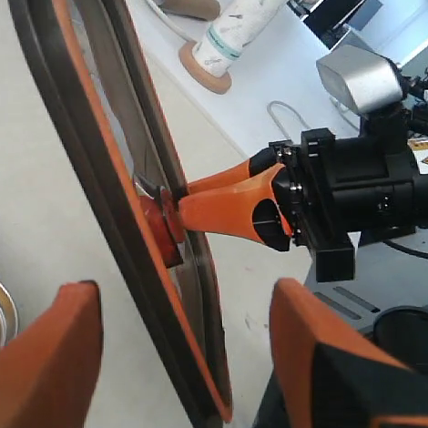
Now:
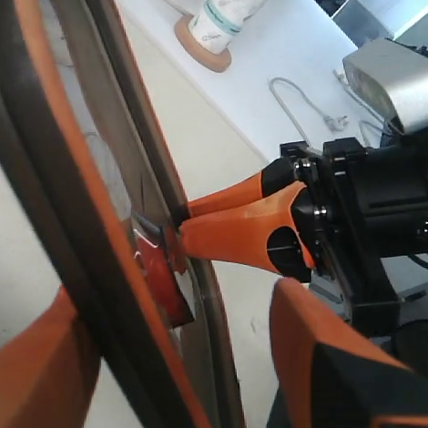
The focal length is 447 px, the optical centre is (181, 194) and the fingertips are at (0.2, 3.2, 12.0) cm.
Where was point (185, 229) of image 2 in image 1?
[183, 203]
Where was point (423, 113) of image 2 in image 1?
[372, 96]
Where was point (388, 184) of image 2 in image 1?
[352, 162]
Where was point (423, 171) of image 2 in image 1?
[382, 153]
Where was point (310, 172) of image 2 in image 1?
[290, 159]
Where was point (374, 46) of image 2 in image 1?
[340, 50]
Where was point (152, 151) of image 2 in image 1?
[154, 127]
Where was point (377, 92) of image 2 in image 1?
[340, 84]
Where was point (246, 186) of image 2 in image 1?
[236, 170]
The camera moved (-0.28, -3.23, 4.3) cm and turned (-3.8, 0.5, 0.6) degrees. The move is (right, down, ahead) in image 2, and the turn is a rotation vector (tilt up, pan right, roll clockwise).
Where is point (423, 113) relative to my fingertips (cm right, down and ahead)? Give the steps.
Same point in image 1: (372, 96)
Lens distortion: small
With the camera's turn undone = (372, 96) rotated by (3.8, -0.5, -0.6) degrees = (369, 63)
Disparity in x = 369 - 423 = -54 px
Pixels from centre = 369 - 181 = 188 px
Depth = (focal length · move right - pixels from centre · move ahead) / disparity = (447 · (-0.28) - 188 · 4.3) / (-54) = (-125.16 - 808.4) / (-54) = -933.56 / (-54) = 17.3 cm
Right of the camera = (x - centre x) · depth / focal length = (423 - 181) · 17.3 / 447 = 9.4 cm
Down from the camera = (y - centre y) · depth / focal length = (113 - 194) · 17.3 / 447 = -3.1 cm
Offset = (right, down, depth) - fingertips = (9.4, -3.1, 17.3) - (0.2, 3.2, 12.0) = (9.2, -6.3, 5.3) cm
Between the fingers? no
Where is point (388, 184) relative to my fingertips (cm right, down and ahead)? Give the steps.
Same point in image 1: (352, 162)
Lens distortion: small
With the camera's turn undone = (352, 162) rotated by (3.8, -0.5, -0.6) degrees = (348, 130)
Disparity in y = 130 - 184 = -54 px
Pixels from centre = 130 - 194 = -64 px
Depth = (focal length · move down - pixels from centre · move ahead) / disparity = (447 · (-3.23) - (-64) · 4.3) / (-54) = (-1443.81 - (-275.2)) / (-54) = -1168.61 / (-54) = 21.6 cm
Right of the camera = (x - centre x) · depth / focal length = (388 - 181) · 21.6 / 447 = 10.0 cm
Down from the camera = (y - centre y) · depth / focal length = (184 - 194) · 21.6 / 447 = -0.5 cm
Offset = (right, down, depth) - fingertips = (10.0, -0.5, 21.6) - (0.2, 3.2, 12.0) = (9.8, -3.7, 9.6) cm
Between the fingers? no
